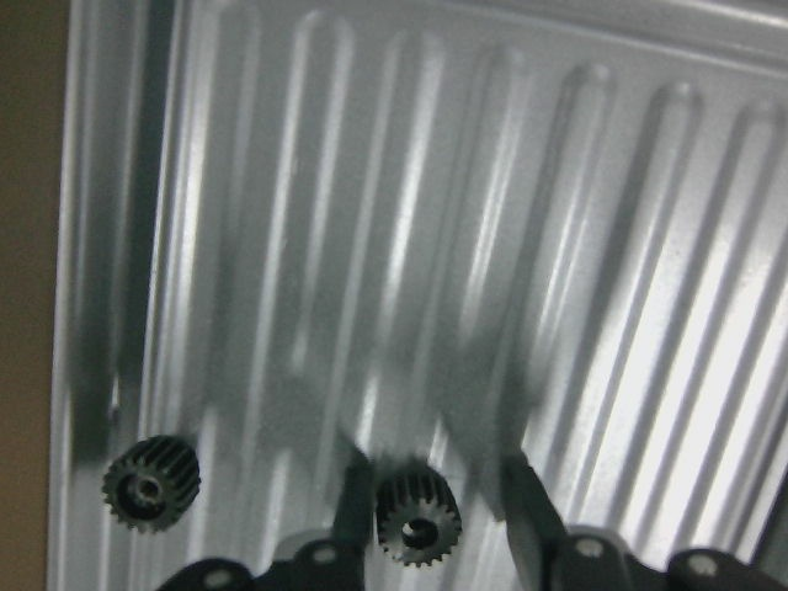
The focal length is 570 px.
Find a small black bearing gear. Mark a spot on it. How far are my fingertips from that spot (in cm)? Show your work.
Where the fingertips would meet: pixel (438, 501), depth ≈ 16.0 cm
Small black bearing gear: pixel (152, 483), depth ≈ 14.4 cm
Ahead = object depth − fingertip depth = 14.4 − 16.0 = -1.6 cm
Right of the fingertips ≈ -7.3 cm
Down from the fingertips ≈ -1.0 cm
Total distance = √(ahead² + right² + down²) = √((-1.6)² + (-7.3)² + (-1.0)²) = 7.5 cm
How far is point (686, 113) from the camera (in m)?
0.130
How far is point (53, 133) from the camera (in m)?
0.134
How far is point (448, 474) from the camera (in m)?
0.152
